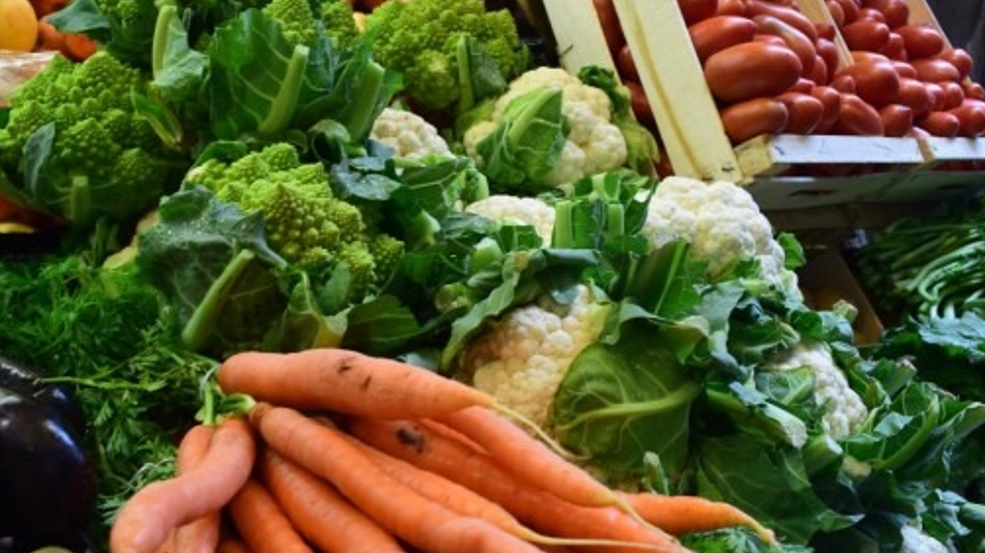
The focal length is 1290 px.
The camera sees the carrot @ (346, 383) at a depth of 0.768m.
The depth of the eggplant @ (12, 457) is 0.689m.
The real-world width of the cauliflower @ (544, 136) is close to 0.148m.
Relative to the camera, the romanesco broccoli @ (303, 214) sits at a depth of 0.873m.
